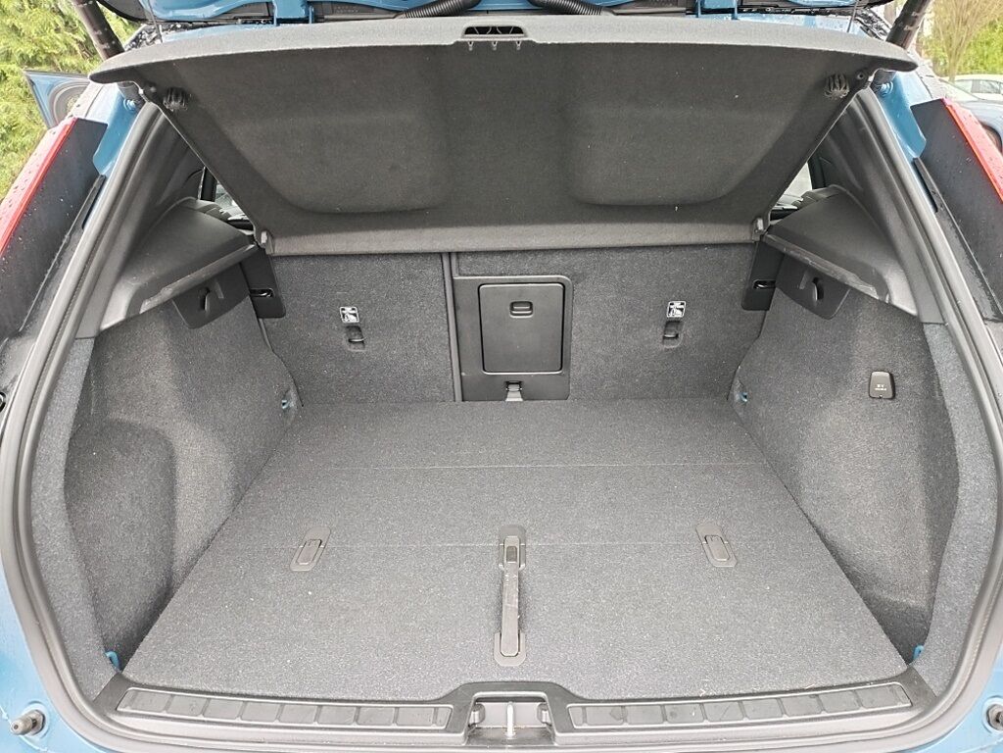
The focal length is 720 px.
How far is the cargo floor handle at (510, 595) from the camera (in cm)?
108.1
